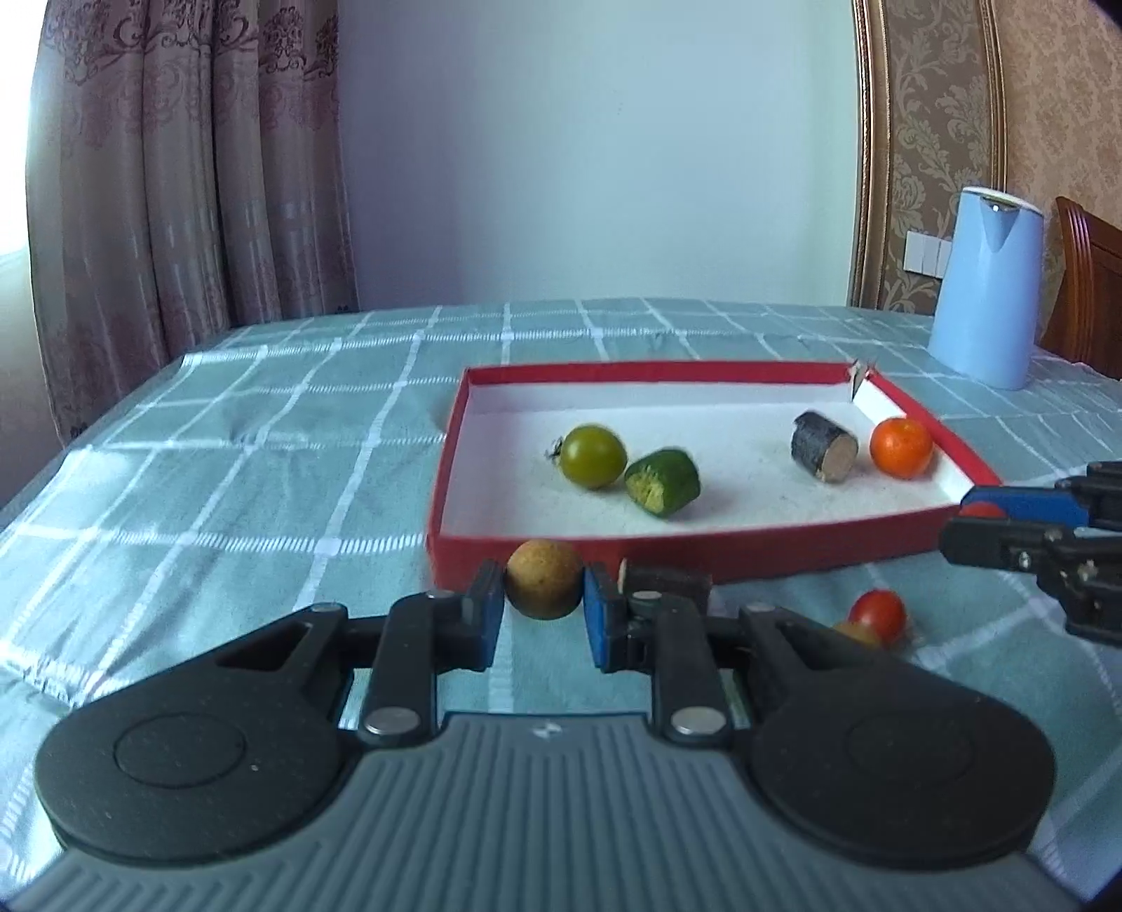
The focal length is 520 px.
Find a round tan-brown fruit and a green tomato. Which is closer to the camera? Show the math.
Round tan-brown fruit: at (544, 578), depth ~ 14.0 cm
Green tomato: at (593, 455), depth ~ 27.0 cm
Depths: 14.0 < 27.0
Answer: round tan-brown fruit
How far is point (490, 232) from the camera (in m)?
1.182
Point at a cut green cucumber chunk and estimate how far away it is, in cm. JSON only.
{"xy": [663, 482], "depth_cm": 24.7}
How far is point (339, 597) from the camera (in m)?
0.214
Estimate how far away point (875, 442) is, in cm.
29.2
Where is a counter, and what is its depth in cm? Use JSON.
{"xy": [280, 449], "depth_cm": 32.9}
